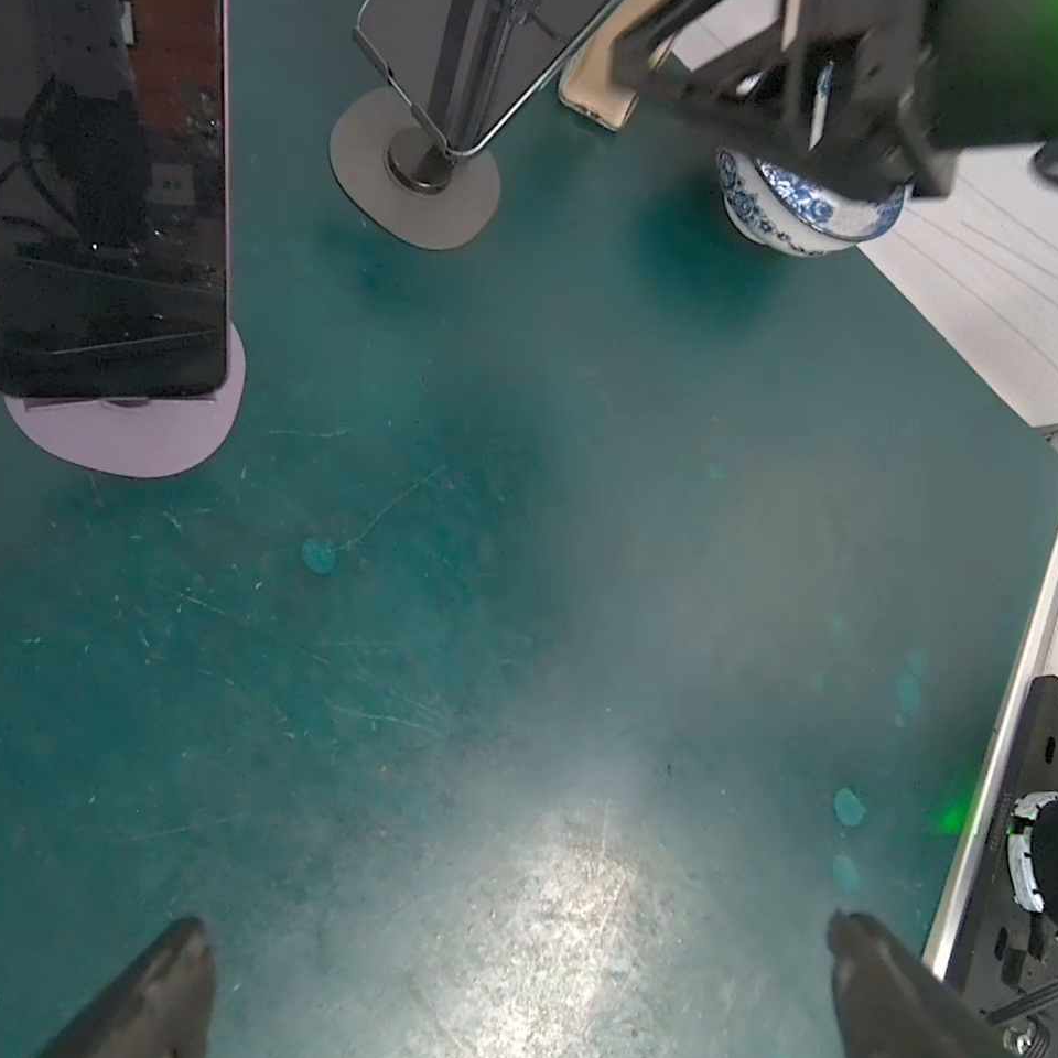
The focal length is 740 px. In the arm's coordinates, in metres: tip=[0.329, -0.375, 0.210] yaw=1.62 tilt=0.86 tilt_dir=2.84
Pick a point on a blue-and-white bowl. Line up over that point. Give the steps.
Blue-and-white bowl: at (787, 213)
Where the gripper would land: (309, 869)
Error right in the image ≈ 0.210 m
Error up in the image ≈ 0.293 m
Image right, in the arm's axes = (cos(yaw), sin(yaw)) = (cos(1.62), sin(1.62)) = (-0.049, 0.999)
Image up, in the arm's axes = (-sin(yaw), cos(yaw)) = (-0.999, -0.049)
Move = error right · image right + error up · image up = 0.210 · (-0.049, 0.999) + 0.293 · (-0.999, -0.049) = (-0.303, 0.195) m
Target = tip + move = (0.329, -0.375) + (-0.303, 0.195) = (0.026, -0.180) m
Length of the move = √((-0.303)² + 0.195²) = 0.360 m
Lined up to begin with (within 0.02 m)? 0.360 ≥ 0.02, so no
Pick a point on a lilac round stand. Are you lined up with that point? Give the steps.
Lilac round stand: at (148, 438)
Where the gripper would land: (309, 869)
Error right in the image ≈ -0.073 m
Error up in the image ≈ 0.148 m
Image right, in the arm's axes = (cos(yaw), sin(yaw)) = (cos(1.62), sin(1.62)) = (-0.049, 0.999)
Image up, in the arm's axes = (-sin(yaw), cos(yaw)) = (-0.999, -0.049)
Move = error right · image right + error up · image up = -0.073 · (-0.049, 0.999) + 0.148 · (-0.999, -0.049) = (-0.144, -0.080) m
Target = tip + move = (0.329, -0.375) + (-0.144, -0.080) = (0.185, -0.455) m
Length of the move = √((-0.144)² + (-0.080)²) = 0.165 m
Lined up (within 0.02 m)? 0.165 ≥ 0.02, so no
